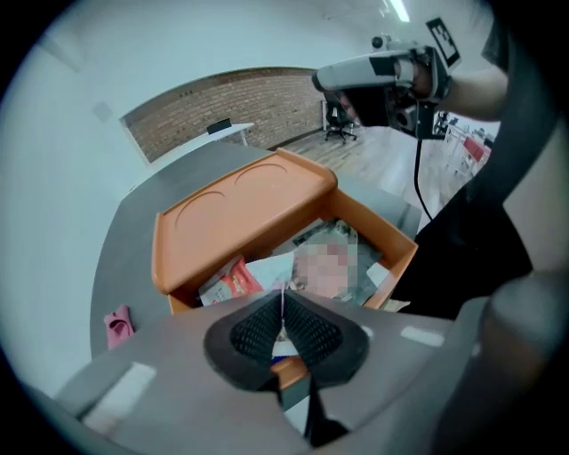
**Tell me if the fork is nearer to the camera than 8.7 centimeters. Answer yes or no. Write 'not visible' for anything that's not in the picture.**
not visible

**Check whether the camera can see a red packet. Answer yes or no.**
Yes.

